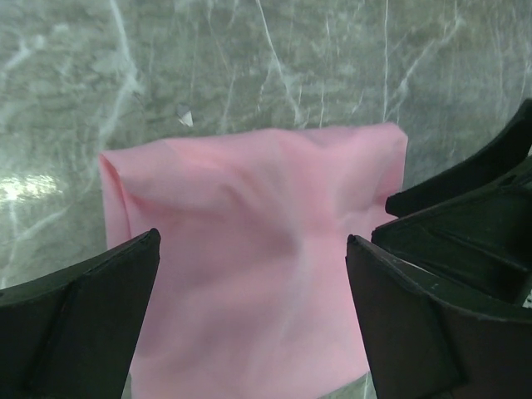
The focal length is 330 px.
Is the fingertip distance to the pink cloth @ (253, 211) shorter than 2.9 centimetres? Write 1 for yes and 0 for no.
0

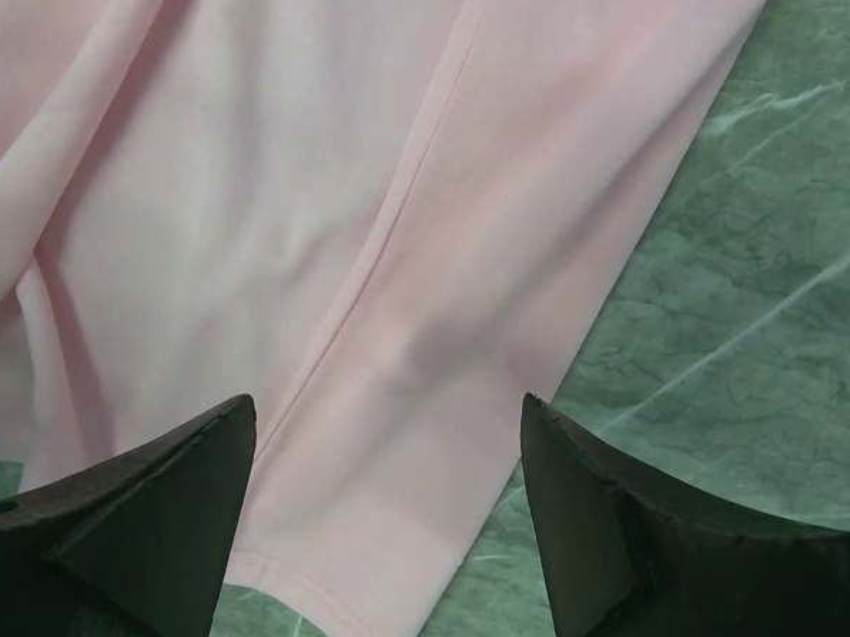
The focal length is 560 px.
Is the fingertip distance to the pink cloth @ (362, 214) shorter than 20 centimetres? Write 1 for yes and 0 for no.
1

